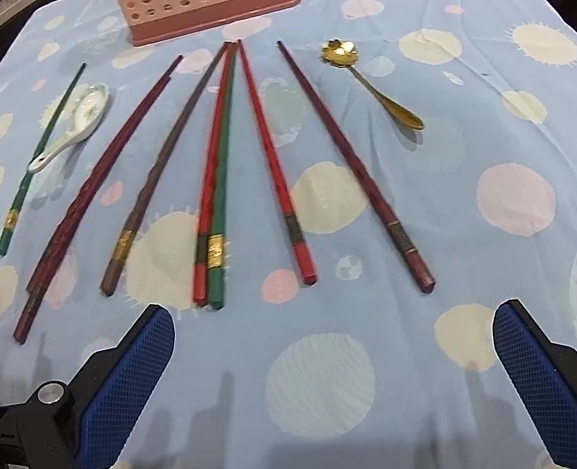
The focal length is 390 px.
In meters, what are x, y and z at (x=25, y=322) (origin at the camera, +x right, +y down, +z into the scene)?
(-0.164, 0.058, 0.200)

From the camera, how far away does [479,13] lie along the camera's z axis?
288 mm

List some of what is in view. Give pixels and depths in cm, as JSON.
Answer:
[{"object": "white ceramic spoon", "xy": [76, 128], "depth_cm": 29.3}, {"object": "lone green chopstick", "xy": [25, 186], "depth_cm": 27.4}, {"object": "gold spoon", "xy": [375, 86], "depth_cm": 25.5}]

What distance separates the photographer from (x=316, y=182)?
22.4 centimetres

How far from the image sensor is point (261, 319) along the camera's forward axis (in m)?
0.187

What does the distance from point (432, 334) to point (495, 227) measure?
6.8cm

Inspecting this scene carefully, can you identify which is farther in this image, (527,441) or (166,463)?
(166,463)

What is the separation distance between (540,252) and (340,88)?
17.2 cm

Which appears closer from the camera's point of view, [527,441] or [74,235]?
[527,441]

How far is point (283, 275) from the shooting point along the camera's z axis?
19.8 cm

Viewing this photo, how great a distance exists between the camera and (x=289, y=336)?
180mm

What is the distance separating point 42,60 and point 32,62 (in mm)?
21

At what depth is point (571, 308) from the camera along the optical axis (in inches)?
5.90

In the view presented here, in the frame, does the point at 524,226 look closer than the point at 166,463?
No

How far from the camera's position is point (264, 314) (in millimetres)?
189

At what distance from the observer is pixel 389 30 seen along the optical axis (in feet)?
0.959

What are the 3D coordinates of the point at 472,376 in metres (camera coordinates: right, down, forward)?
(0.077, 0.063, 0.150)

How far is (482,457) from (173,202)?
0.702 ft
